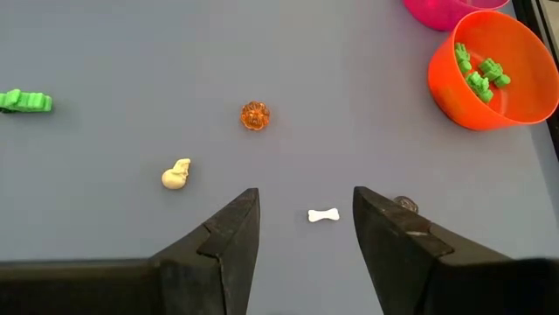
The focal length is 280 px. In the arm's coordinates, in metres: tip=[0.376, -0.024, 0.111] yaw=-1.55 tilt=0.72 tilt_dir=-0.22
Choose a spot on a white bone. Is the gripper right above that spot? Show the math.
White bone: pixel (330, 214)
Spot straight below the gripper: (261, 227)
Offset right in the picture ≈ 0.054 m
Offset up in the picture ≈ 0.011 m
Picture right, in the arm's axes = (cos(yaw), sin(yaw)) = (cos(-1.55), sin(-1.55)) = (0.021, -1.000)
Picture up, in the arm's axes = (-sin(yaw), cos(yaw)) = (1.000, 0.021)
Move = offset right × picture right + offset up × picture up = 0.054 × (0.021, -1.000) + 0.011 × (1.000, 0.021) = (0.012, -0.054) m
Goal = tip + move = (0.376, -0.024) + (0.012, -0.054) = (0.388, -0.078) m
Length of the move = √(0.012² + (-0.054)²) = 0.055 m
Lined up (within 0.02 m)? 0.055 ≥ 0.02, so no
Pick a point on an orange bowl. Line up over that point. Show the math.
Orange bowl: pixel (495, 38)
Spot straight below the gripper: (261, 227)
Offset right in the picture ≈ 0.237 m
Offset up in the picture ≈ 0.192 m
Picture right, in the arm's axes = (cos(yaw), sin(yaw)) = (cos(-1.55), sin(-1.55)) = (0.021, -1.000)
Picture up, in the arm's axes = (-sin(yaw), cos(yaw)) = (1.000, 0.021)
Move = offset right × picture right + offset up × picture up = 0.237 × (0.021, -1.000) + 0.192 × (1.000, 0.021) = (0.197, -0.233) m
Goal = tip + move = (0.376, -0.024) + (0.197, -0.233) = (0.573, -0.257) m
Length of the move = √(0.197² + (-0.233)²) = 0.305 m
Lined up already (within 0.02 m)? 0.305 ≥ 0.02, so no
